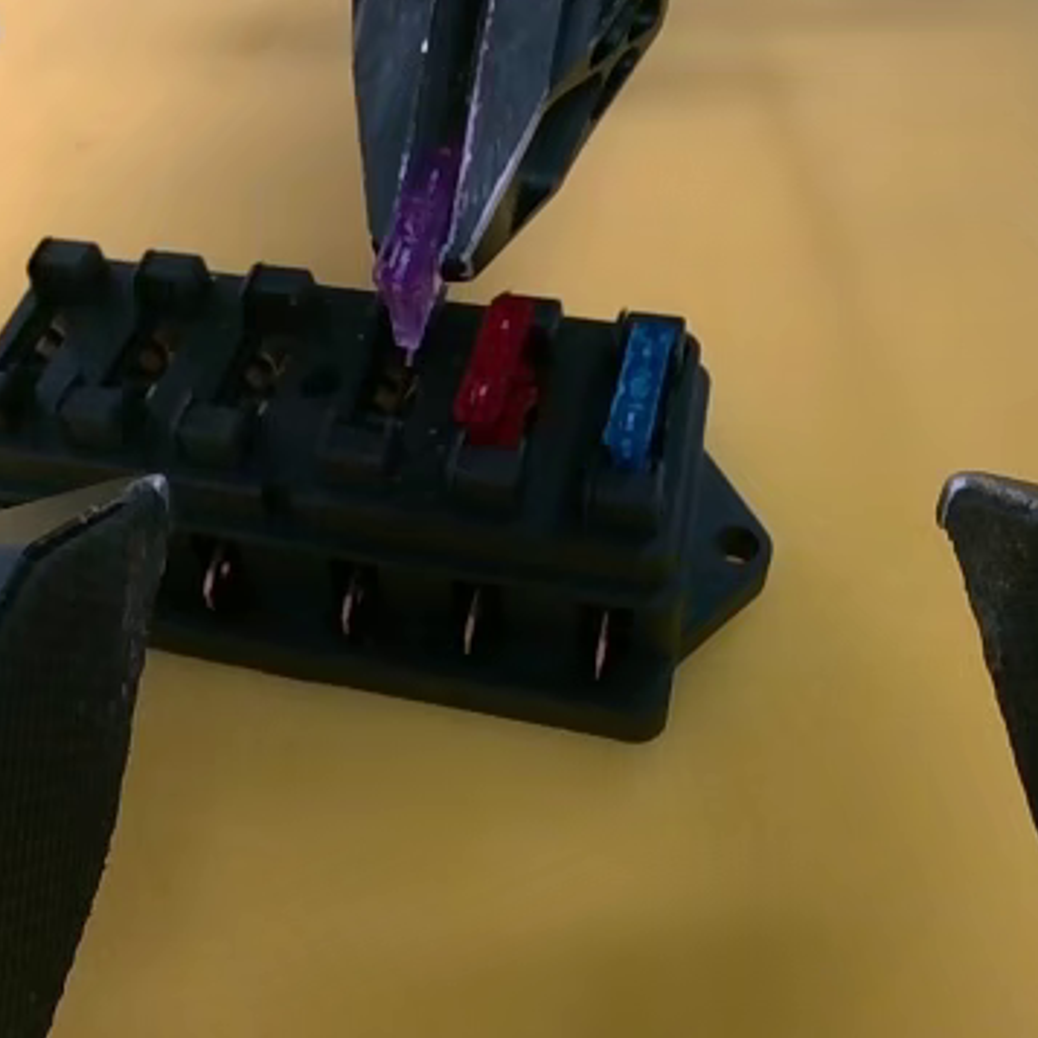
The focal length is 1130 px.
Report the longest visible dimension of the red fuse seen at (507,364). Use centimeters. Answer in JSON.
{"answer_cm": 1.9}
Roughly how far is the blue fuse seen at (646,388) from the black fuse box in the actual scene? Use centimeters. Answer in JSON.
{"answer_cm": 3.6}
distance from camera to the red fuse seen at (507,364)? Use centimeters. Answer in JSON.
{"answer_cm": 13.1}
